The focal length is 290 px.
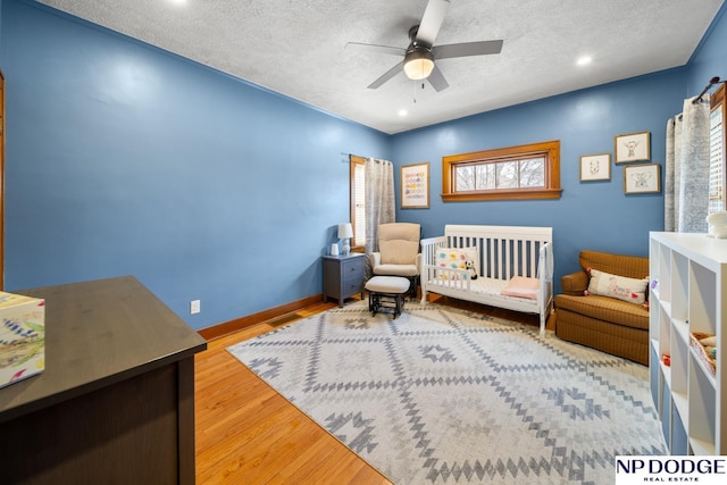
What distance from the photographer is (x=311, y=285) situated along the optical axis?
3791 millimetres

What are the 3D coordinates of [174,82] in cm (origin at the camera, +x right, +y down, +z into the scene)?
(-163, -138, 252)

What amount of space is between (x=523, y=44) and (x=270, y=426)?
324 cm

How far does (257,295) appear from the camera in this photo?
3.18 m

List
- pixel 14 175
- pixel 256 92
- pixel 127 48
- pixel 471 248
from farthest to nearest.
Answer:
1. pixel 471 248
2. pixel 256 92
3. pixel 127 48
4. pixel 14 175

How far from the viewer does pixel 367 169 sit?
4363 millimetres

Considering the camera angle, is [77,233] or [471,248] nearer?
[77,233]

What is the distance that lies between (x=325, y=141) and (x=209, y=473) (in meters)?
3.45

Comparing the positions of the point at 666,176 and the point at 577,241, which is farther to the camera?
the point at 577,241

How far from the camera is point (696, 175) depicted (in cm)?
214

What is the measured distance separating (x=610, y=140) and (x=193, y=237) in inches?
167

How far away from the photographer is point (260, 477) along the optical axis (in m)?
1.34

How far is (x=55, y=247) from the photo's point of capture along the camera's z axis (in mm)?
2002

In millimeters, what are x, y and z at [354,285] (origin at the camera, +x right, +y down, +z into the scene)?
(-115, 582, 3932)

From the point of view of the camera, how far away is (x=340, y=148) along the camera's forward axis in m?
4.04

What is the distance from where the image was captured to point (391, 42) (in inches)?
90.2

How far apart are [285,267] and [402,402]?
211cm

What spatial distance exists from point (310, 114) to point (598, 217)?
3468 millimetres

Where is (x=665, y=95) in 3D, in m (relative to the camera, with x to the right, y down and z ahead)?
(2.83, -1.37, 2.73)

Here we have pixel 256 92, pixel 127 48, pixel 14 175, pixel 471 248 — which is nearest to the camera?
pixel 14 175

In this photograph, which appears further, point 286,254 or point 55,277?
point 286,254

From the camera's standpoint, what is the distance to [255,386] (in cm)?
204

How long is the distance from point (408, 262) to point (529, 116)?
2362 millimetres
